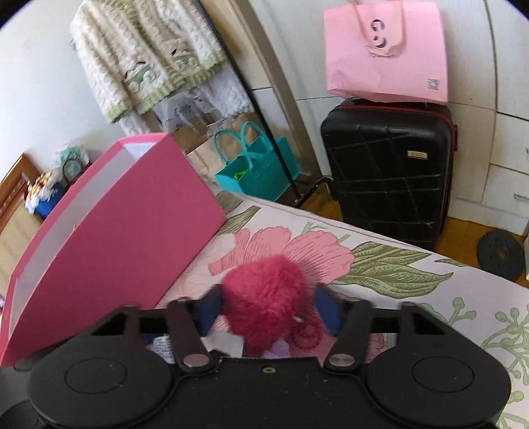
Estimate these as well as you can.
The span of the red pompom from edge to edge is 5.0 cm.
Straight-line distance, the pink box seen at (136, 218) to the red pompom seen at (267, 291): 12.5 cm.
